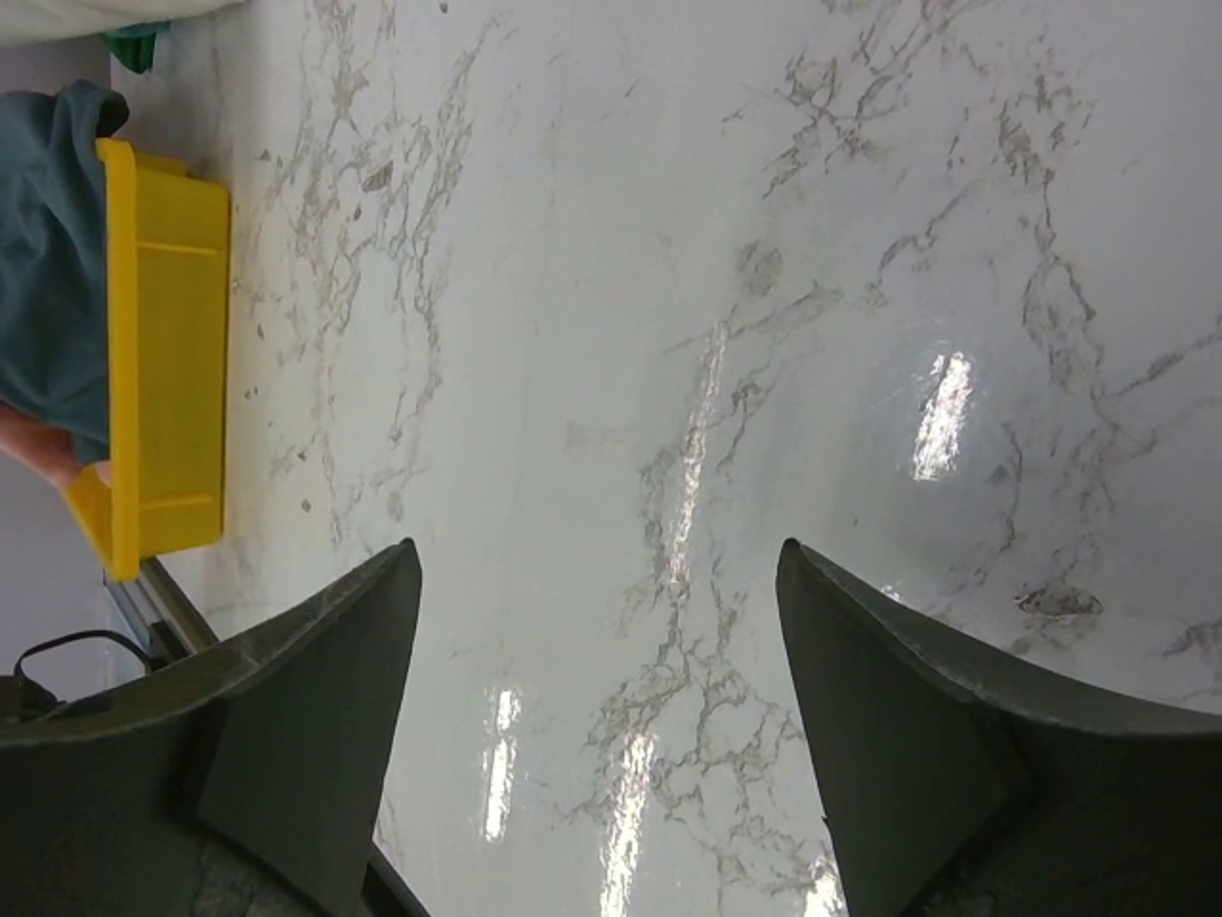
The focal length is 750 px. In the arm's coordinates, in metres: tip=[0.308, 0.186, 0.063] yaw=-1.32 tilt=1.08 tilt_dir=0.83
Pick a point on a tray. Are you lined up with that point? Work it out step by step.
Tray: at (168, 325)
Where the gripper would land, going straight down: (748, 538)
Offset right in the picture ≈ -0.359 m
Offset up in the picture ≈ 0.088 m
Picture right, in the arm's axes = (cos(yaw), sin(yaw)) = (cos(-1.32), sin(-1.32)) = (0.248, -0.969)
Picture up, in the arm's axes = (-sin(yaw), cos(yaw)) = (0.969, 0.248)
Move = offset right × picture right + offset up × picture up = -0.359 × (0.248, -0.969) + 0.088 × (0.969, 0.248) = (-0.004, 0.370) m
Goal = tip + move = (0.308, 0.186) + (-0.004, 0.370) = (0.304, 0.556) m
Length of the move = √((-0.004)² + 0.370²) = 0.370 m
Lined up (within 0.02 m)? 0.370 ≥ 0.02, so no
